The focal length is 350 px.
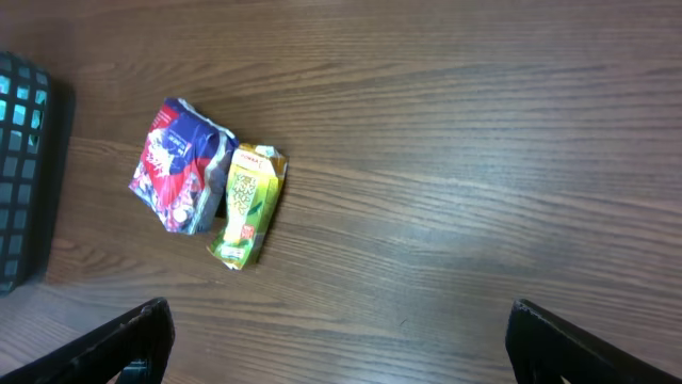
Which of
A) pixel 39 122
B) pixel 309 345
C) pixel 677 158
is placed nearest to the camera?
pixel 677 158

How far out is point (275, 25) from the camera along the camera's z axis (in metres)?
0.44

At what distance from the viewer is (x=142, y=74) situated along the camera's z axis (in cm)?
51.4

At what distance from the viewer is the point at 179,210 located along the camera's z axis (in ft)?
1.28

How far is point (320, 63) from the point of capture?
0.41 m

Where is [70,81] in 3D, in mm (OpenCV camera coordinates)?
(-445, -181, 571)

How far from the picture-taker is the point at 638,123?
11.70 inches

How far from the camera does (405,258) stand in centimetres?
35.4

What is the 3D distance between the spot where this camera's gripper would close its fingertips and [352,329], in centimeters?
29.3

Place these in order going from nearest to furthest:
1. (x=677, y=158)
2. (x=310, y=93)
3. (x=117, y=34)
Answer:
(x=677, y=158)
(x=310, y=93)
(x=117, y=34)

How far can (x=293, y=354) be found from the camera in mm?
385

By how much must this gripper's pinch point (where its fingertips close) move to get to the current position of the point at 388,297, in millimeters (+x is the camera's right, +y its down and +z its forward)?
(52, 75, 261)

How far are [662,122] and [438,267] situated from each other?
8.96 inches

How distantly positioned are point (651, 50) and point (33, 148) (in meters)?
0.74

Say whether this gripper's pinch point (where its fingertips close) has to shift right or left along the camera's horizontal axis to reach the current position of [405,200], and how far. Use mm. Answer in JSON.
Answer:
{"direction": "right", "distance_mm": 71}

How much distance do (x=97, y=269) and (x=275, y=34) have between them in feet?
1.39

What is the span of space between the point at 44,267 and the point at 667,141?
799mm

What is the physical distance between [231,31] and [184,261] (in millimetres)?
313

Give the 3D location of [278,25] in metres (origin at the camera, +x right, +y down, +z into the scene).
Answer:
(-0.075, -0.210, 0.437)

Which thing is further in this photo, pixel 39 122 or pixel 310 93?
pixel 39 122

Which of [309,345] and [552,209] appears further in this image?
[309,345]

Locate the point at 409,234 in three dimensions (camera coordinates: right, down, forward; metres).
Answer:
(0.074, 0.045, 0.355)

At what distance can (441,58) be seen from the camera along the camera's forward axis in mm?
362

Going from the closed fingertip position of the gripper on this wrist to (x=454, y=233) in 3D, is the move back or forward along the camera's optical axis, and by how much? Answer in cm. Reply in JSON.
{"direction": "forward", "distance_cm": 24.5}

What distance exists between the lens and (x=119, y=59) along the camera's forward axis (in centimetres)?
53.4

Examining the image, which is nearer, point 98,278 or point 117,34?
point 98,278
